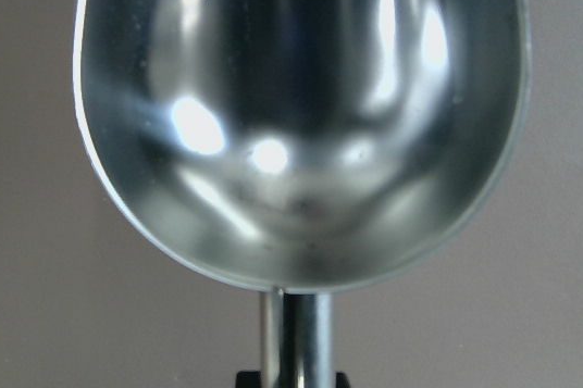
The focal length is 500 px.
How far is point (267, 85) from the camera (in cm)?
13.3
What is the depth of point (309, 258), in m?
0.12
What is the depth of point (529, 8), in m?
0.27
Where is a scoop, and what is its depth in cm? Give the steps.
Location: (301, 55)
Edge pixels: (81, 127), (517, 127)
Size in the image = 517 − 81 = 436 px
True size ≈ 11.2 cm
Distance from the camera = focal length × true size / size in the image = 500 × 11.2 / 436 = 12.8 cm
